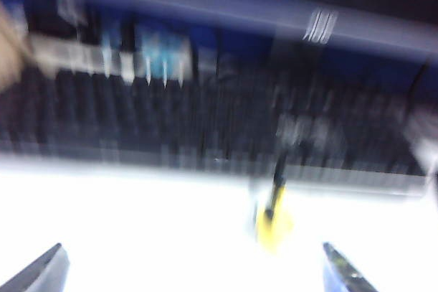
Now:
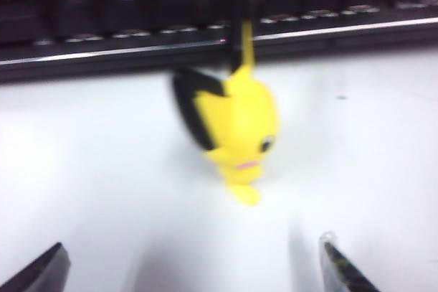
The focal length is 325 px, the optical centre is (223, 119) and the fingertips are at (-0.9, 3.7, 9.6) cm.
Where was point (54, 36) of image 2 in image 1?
[174, 152]
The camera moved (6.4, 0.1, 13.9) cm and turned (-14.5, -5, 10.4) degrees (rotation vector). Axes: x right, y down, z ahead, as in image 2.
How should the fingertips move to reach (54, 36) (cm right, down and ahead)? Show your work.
Same point in image 1: (174, 152)
Lens distortion: small
With the camera's turn undone = (174, 152) rotated by (14.5, 5, -10.4) degrees = (202, 75)
Parallax in x = 202 - 54 = 148 px
Pixels from centre = 202 - 223 = -21 px
Depth = (focal length · move right - pixels from centre · move ahead) / parallax = (325 · 6.4 - (-21) · 13.9) / 148 = (2080 - (-291.9)) / 148 = 2371.9 / 148 = 16.0 cm
Right of the camera = (x - centre x) · depth / focal length = (54 - 223) · 16.0 / 325 = -8.3 cm
Down from the camera = (y - centre y) · depth / focal length = (36 - 119) · 16.0 / 325 = -4.1 cm
Offset = (right, down, depth) - fingertips = (-8.3, -4.1, 16.0) - (-0.9, 3.7, 9.6) = (-7.4, -7.8, 6.4) cm
Between the fingers? no
